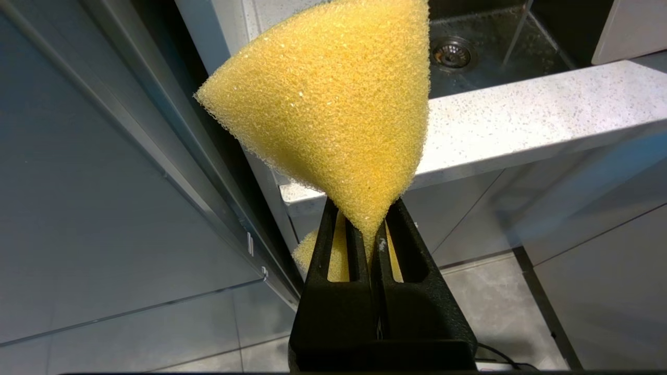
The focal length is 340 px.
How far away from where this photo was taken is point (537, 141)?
0.40m

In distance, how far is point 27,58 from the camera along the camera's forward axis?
13.1 centimetres

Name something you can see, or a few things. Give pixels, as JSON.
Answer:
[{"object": "yellow sponge", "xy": [334, 104]}]

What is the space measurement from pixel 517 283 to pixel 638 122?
713mm

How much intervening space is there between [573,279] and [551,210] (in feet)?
0.82

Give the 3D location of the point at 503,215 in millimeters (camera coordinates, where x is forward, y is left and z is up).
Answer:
(630, -314, -43)

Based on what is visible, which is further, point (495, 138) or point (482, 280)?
point (482, 280)

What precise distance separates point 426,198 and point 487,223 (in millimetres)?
243

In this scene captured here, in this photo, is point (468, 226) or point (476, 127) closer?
point (476, 127)

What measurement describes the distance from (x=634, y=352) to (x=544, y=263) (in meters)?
0.25

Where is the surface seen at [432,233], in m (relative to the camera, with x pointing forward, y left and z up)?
(0.631, -0.182, -0.076)

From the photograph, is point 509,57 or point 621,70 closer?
point 621,70

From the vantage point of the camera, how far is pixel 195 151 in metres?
0.23

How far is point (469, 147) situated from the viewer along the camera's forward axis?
0.40 m

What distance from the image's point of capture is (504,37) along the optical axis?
707mm

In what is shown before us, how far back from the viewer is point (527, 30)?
704 millimetres

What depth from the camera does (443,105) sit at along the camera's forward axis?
0.43 metres

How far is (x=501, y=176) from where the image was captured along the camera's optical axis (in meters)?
0.46
